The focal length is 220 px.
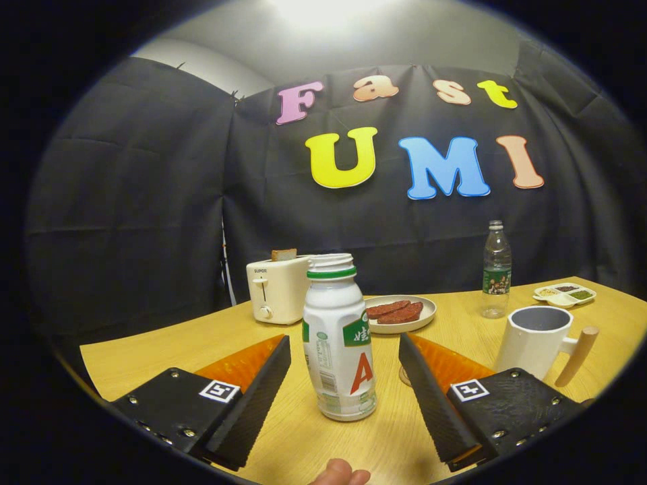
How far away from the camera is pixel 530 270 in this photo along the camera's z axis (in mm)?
565

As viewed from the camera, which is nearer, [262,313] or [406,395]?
[406,395]

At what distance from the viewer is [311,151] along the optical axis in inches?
35.94

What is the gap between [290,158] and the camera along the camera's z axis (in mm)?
944

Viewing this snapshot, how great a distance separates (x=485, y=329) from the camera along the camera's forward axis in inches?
10.34

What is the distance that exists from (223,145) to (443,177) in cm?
105.0

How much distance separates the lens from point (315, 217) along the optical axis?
0.894 m

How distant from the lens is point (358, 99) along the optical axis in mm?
850

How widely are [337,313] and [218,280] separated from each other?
0.952 meters

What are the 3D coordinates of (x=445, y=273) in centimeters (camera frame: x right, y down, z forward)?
(44.3, 12.7, 71.6)

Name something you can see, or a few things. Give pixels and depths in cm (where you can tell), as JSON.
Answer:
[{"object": "clear water bottle", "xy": [495, 270]}, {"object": "small divided dish", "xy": [563, 294]}, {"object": "white toaster", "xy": [275, 289], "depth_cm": 44.3}, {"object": "wooden table", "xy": [181, 343], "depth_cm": 30.7}, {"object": "plate", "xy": [427, 310]}, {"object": "white juice bottle", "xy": [337, 336], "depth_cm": 13.0}]

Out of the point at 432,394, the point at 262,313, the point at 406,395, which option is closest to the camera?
the point at 432,394

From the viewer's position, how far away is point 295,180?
3.022 feet

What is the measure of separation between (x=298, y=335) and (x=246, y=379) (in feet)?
1.082

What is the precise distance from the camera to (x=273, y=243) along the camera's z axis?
0.932 m

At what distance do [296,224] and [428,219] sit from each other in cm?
51.9

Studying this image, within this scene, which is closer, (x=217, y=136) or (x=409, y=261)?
(x=409, y=261)

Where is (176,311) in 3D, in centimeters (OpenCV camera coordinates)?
(-59.6, 30.1, 70.0)
